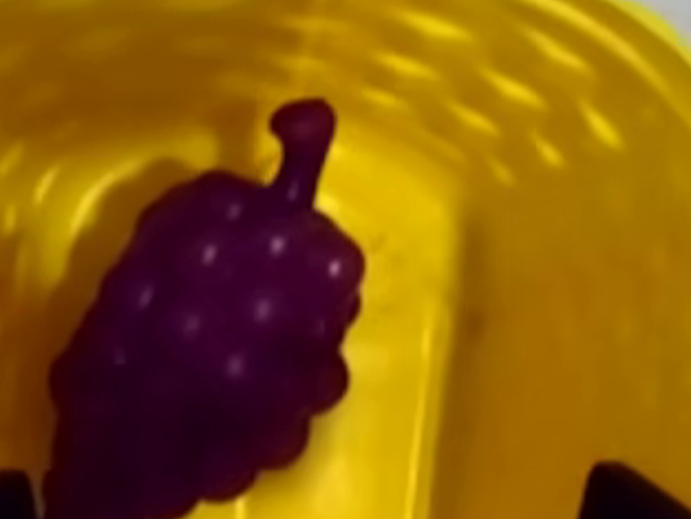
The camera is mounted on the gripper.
From the viewpoint of this photo, point column 67, row 171 is 9.5 inches away.
From the lens, point column 162, row 369 is about 7.8 inches away.
The camera depth at point column 100, row 144 is 9.5 inches.
The estimated distance from point column 303, row 76 to point column 519, row 515 is 5.4 inches.
Point column 32, row 270 appears at a camera distance of 9.4 inches.
